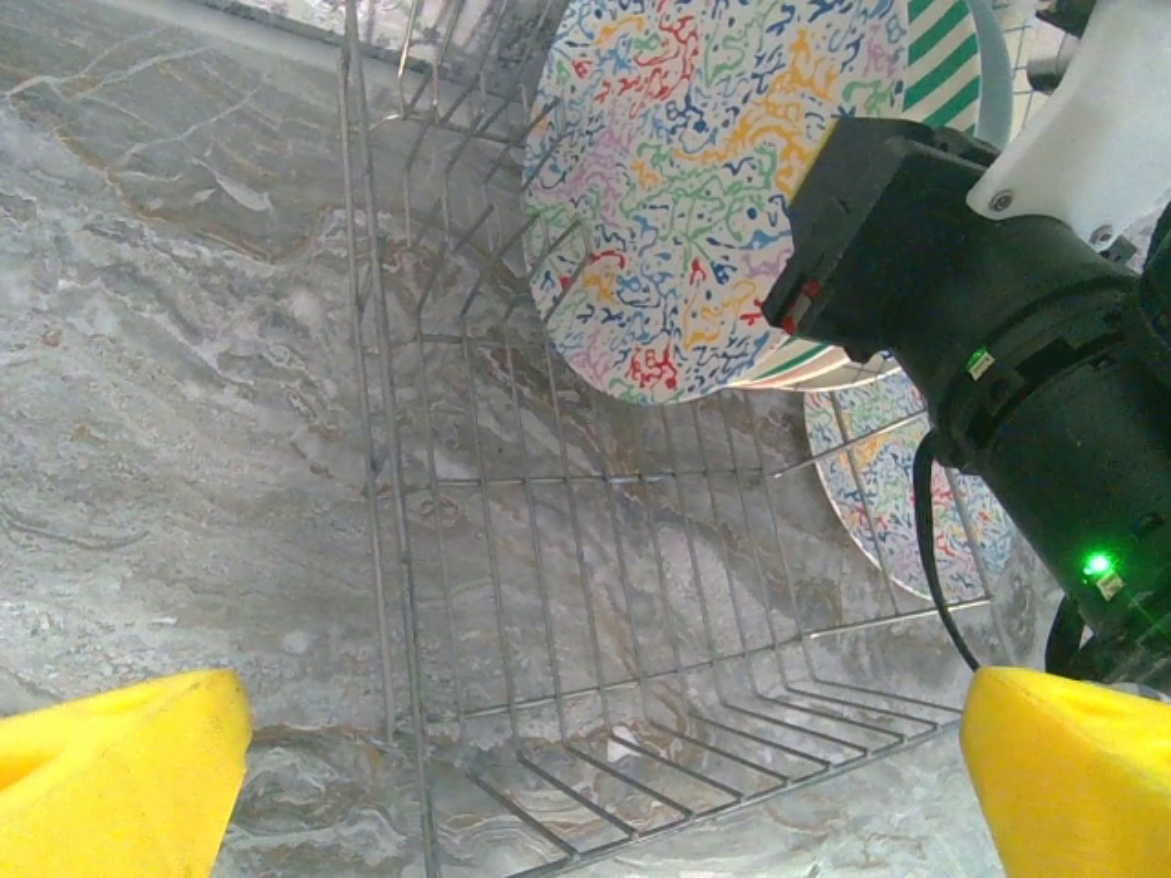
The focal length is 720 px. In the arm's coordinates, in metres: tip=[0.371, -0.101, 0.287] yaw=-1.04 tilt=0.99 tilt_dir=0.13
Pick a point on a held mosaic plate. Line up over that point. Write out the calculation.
Held mosaic plate: pixel (705, 183)
Going straight down, the gripper lands at: (286, 751)
Error right in the picture ≈ 0.118 m
Error up in the picture ≈ 0.239 m
Picture right, in the arm's axes = (cos(yaw), sin(yaw)) = (cos(-1.04), sin(-1.04)) = (0.506, -0.862)
Picture up, in the arm's axes = (-sin(yaw), cos(yaw)) = (0.862, 0.506)
Move = error right · picture right + error up · picture up = 0.118 · (0.506, -0.862) + 0.239 · (0.862, 0.506) = (0.266, 0.019) m
Target = tip + move = (0.371, -0.101) + (0.266, 0.019) = (0.637, -0.082) m
Distance to move = √(0.266² + 0.019²) = 0.267 m
Lined up before moving (within 0.02 m)? 0.267 ≥ 0.02, so no
